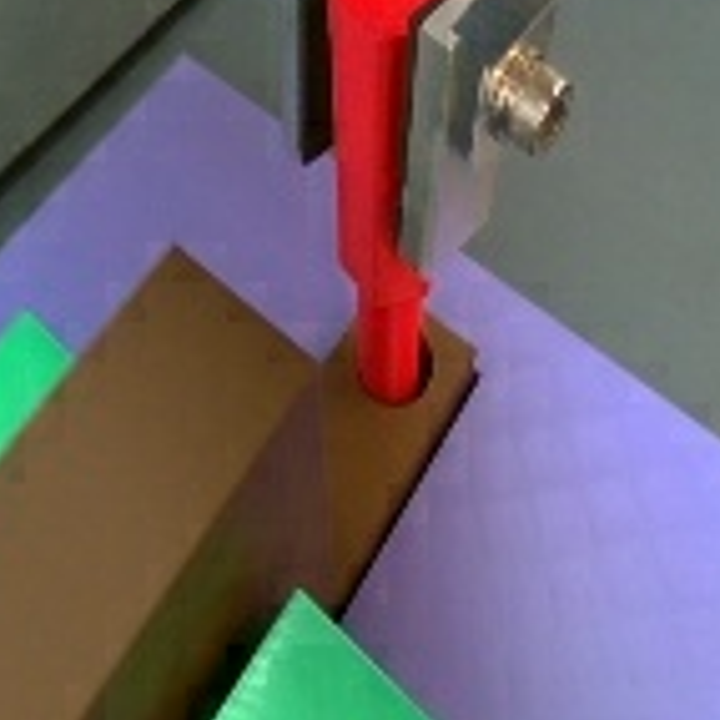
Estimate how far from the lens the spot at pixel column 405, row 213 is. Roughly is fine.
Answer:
14 centimeters, roughly.
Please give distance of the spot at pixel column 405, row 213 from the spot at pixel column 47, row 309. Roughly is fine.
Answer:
Close to 12 centimeters.
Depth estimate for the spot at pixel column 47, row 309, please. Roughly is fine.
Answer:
Maybe 22 centimeters.
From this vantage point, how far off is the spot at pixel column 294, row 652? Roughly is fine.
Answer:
12 centimeters or so.
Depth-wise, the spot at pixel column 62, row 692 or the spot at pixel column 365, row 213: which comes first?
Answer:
The spot at pixel column 62, row 692 is in front.
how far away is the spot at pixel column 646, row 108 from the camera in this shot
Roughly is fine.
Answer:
Roughly 33 centimeters.
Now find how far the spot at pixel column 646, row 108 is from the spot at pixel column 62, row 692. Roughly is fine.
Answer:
Best guess: 30 centimeters.
